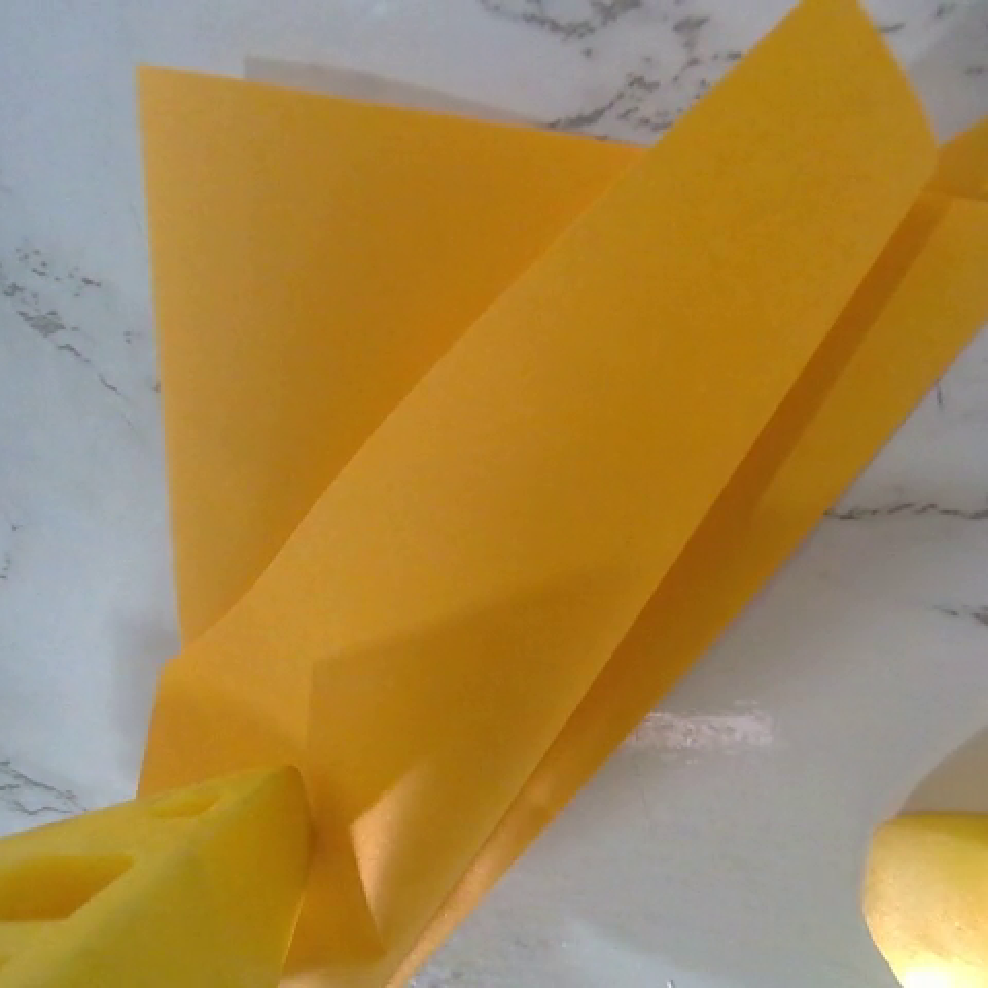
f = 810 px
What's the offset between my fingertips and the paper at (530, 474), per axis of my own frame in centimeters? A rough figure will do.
1 centimetre left, 4 centimetres up and 0 centimetres forward
